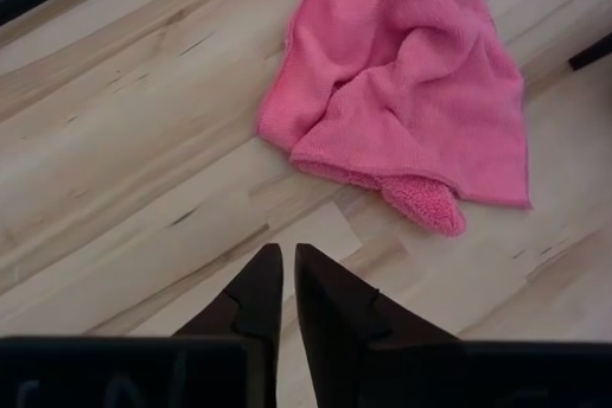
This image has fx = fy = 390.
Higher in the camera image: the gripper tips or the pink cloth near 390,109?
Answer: The pink cloth near 390,109.
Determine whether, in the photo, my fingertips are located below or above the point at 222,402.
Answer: Above.
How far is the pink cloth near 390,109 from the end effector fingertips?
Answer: 202 millimeters.
